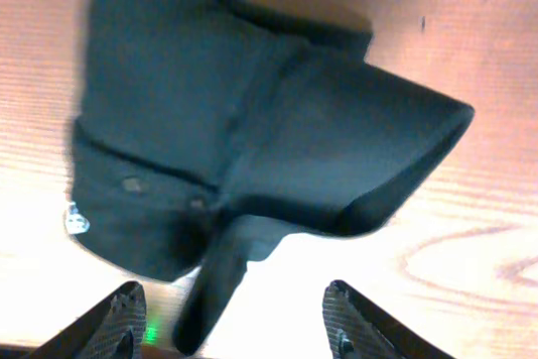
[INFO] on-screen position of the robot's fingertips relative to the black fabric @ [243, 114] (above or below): Below.
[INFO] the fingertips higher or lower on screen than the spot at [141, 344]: Higher.
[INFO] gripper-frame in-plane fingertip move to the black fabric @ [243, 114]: Right: 0.005 m, then up: 0.028 m.
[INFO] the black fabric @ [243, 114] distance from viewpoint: 0.174 m.
